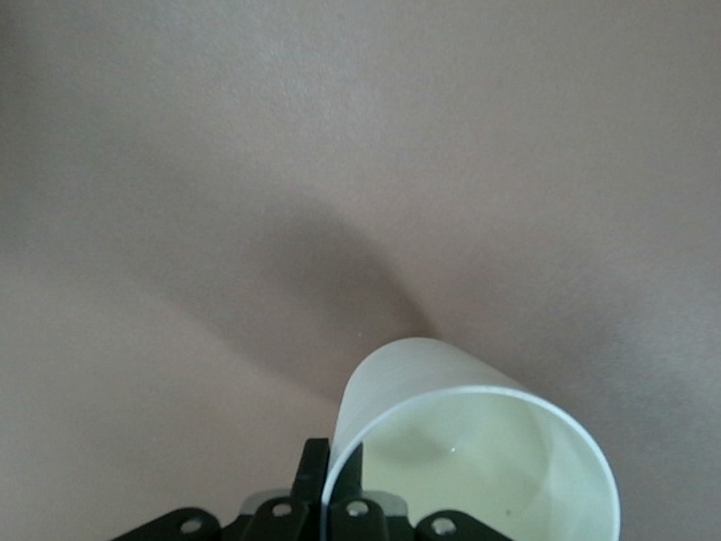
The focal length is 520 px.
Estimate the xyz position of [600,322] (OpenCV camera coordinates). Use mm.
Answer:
(103, 22, 222)

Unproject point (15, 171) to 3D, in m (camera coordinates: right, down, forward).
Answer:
(-0.150, -0.043, 0.228)

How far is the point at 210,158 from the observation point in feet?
0.73

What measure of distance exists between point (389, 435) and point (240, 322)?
8.2 centimetres

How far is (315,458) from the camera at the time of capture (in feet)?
0.48

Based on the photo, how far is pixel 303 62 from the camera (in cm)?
21.3

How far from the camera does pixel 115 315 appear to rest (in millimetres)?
236

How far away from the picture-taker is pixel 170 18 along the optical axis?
0.21 metres

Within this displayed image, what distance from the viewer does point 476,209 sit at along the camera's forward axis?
0.714 feet

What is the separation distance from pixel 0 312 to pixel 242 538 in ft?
0.65

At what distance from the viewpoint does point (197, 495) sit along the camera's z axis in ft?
0.81

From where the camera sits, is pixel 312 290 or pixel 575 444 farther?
pixel 312 290

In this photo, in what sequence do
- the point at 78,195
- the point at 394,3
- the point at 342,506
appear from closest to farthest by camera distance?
the point at 342,506, the point at 394,3, the point at 78,195

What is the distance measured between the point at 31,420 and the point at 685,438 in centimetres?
30.5

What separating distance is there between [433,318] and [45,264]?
175 millimetres

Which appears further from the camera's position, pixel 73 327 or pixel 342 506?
pixel 73 327

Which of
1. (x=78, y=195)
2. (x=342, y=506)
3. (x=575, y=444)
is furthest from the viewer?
(x=78, y=195)

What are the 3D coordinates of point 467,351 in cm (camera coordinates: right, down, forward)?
(4.7, 3.6, 22.8)

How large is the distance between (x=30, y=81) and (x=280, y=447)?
7.56 inches

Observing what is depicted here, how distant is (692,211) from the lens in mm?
212

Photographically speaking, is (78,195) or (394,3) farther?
(78,195)

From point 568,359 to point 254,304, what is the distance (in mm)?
140

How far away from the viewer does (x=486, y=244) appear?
8.65 inches
